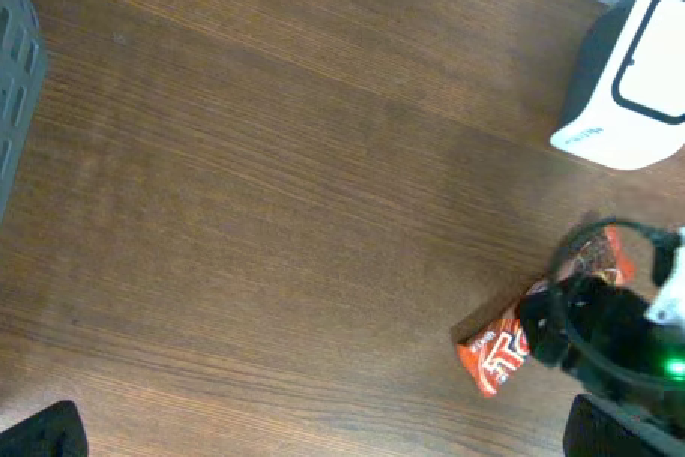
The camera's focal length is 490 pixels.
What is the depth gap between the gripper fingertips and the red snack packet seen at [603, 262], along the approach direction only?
12.3 inches

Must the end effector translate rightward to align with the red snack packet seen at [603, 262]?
yes

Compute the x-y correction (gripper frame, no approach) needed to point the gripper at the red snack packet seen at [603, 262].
right: 9.5 inches / down: 4.9 inches

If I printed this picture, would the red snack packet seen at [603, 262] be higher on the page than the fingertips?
yes

